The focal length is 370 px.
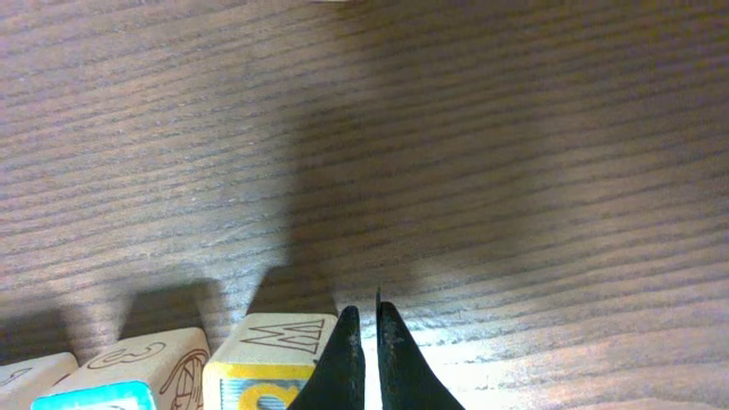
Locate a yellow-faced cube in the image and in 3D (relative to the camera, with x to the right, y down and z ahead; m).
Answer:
(268, 359), at (-0.022, 0.037, 0.087)

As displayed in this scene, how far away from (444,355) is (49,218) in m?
0.130

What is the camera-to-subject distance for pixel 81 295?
115mm

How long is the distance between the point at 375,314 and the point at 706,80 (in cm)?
11.9

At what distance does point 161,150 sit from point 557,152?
4.66 inches

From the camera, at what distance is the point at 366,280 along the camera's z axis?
0.370ft

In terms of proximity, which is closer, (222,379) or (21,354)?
(222,379)

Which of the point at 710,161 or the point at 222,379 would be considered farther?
the point at 710,161

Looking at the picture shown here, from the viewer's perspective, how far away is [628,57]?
106mm

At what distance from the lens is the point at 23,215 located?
0.371ft

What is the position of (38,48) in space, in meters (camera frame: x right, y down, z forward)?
(-0.096, -0.046, 0.109)

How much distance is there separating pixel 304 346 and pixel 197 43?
9.1 centimetres

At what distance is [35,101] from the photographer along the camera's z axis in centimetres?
11.0

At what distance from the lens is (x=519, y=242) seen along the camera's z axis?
11.1 cm

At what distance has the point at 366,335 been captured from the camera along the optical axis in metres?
0.114

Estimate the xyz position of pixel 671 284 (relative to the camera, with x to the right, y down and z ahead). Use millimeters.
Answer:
(94, 24, 111)

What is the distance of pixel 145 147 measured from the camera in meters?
0.111
